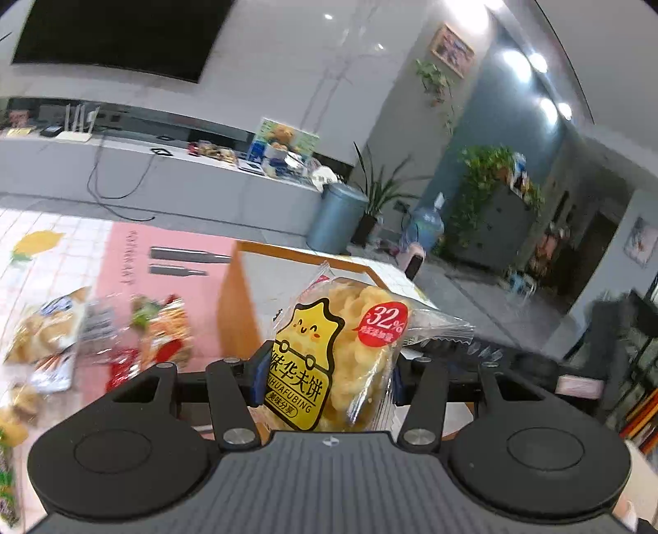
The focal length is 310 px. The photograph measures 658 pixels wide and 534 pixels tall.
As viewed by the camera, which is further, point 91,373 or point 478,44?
point 478,44

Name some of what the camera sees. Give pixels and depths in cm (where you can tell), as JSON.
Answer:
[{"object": "table", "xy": [57, 255]}, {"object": "orange box", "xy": [238, 312], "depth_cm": 28.8}]

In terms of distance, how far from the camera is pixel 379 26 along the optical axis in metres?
1.458

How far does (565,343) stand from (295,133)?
3.095 meters

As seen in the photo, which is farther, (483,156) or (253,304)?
(483,156)

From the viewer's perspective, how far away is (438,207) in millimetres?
2350

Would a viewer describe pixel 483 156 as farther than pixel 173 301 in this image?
Yes

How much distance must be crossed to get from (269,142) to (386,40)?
3.427ft

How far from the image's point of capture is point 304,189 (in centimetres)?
166.9

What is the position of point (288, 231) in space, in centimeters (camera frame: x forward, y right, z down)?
(178.5, -24.7, -26.0)

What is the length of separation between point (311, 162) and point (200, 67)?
88.7 cm

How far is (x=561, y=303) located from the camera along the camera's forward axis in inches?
159.84

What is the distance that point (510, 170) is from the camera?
242.5 cm

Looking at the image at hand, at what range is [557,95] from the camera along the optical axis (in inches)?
90.39

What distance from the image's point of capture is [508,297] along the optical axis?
2.751 meters

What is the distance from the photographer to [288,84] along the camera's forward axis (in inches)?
59.28

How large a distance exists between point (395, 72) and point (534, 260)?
3.748 metres

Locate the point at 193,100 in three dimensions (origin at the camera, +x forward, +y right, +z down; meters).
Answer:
(1.326, -0.731, -0.938)
